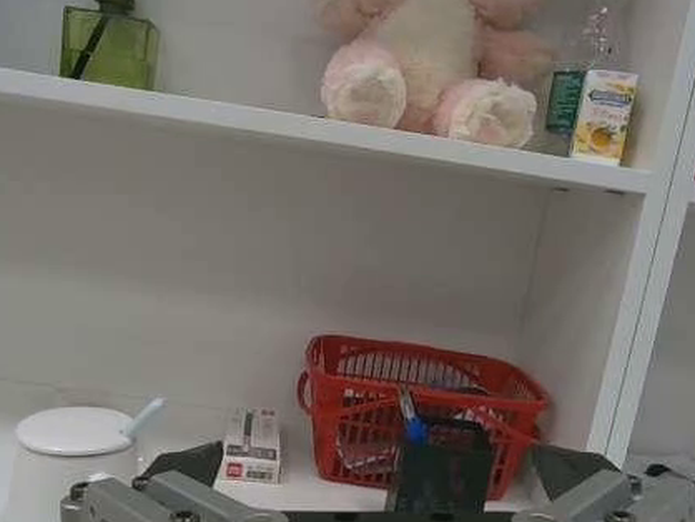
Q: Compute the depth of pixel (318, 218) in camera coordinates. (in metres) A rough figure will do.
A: 0.75 metres.
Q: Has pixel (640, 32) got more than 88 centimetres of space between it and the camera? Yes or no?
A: No.
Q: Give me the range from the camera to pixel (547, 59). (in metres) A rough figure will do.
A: 0.63 metres.
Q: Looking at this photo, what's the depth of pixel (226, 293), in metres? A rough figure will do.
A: 0.75 metres.
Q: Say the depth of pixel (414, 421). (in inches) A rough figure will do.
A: 19 inches.
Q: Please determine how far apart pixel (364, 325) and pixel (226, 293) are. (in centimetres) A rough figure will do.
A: 16 centimetres.
